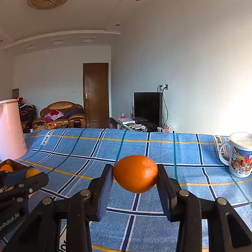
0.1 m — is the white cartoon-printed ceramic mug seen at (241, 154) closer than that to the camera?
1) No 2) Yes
1
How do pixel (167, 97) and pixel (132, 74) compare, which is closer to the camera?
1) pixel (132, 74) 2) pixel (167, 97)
2
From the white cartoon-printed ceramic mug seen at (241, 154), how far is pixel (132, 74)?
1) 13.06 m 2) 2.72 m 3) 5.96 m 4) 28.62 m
2
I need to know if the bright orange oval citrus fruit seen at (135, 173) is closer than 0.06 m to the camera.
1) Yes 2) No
2
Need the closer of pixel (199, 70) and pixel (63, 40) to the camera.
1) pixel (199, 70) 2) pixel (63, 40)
1
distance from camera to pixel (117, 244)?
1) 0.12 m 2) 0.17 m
1
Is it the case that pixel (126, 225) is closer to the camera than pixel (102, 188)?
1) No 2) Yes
1
